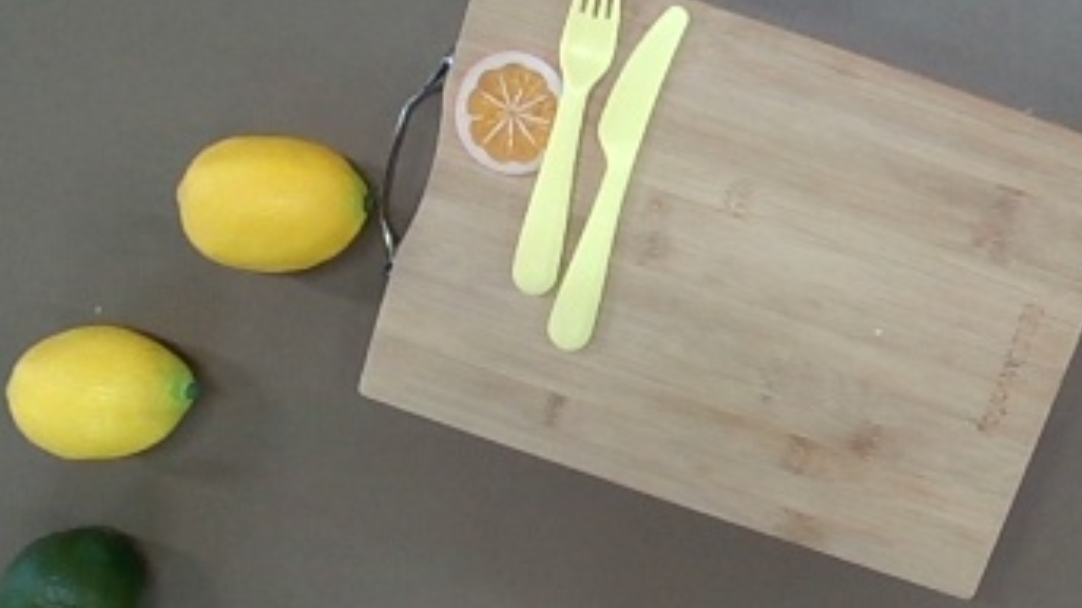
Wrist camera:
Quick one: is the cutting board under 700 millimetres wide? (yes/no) yes
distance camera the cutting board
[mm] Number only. 596
